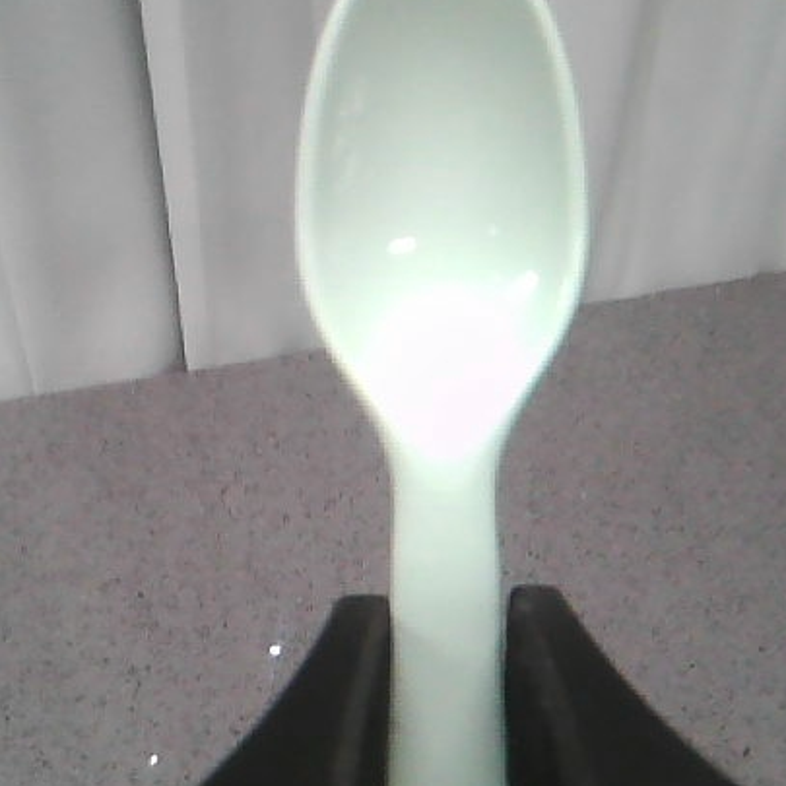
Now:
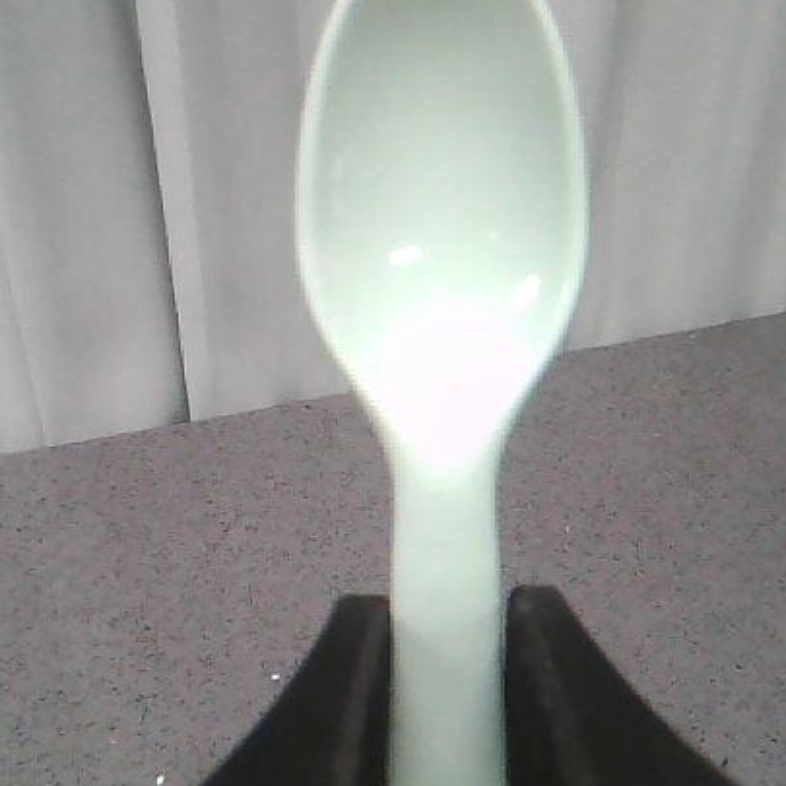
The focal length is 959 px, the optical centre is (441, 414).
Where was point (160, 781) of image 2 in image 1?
[153, 760]
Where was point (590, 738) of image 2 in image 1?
on the gripper
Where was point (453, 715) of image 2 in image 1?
moved
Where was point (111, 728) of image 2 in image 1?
[102, 703]
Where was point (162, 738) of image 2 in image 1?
[155, 714]
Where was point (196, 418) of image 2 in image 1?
[193, 366]
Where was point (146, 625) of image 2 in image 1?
[139, 592]
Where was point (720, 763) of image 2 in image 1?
[742, 753]
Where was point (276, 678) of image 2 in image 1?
[277, 652]
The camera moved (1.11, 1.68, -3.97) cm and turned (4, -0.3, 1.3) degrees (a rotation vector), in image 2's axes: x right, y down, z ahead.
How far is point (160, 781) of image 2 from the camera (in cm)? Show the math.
Match in image 1: (153, 760)
Lens distortion: small
With the camera's turn undone = (153, 760) rotated by (-4, 0.3, -1.3) degrees = (159, 844)
Disparity in y = 844 - 781 = 63 px
Pixels from centre = 844 - 414 = 430 px
Depth = (focal length × move down - pixels from centre × move ahead) / disparity = (959 × 1.68 - 430 × (-3.97)) / 63 = (1611.12 - (-1707.1)) / 63 = 3318.22 / 63 = 52.7 cm
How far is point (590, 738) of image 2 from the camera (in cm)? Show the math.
Match in image 1: it moves with the camera, so can't triangulate
Estimated depth ≈ 8.4 cm
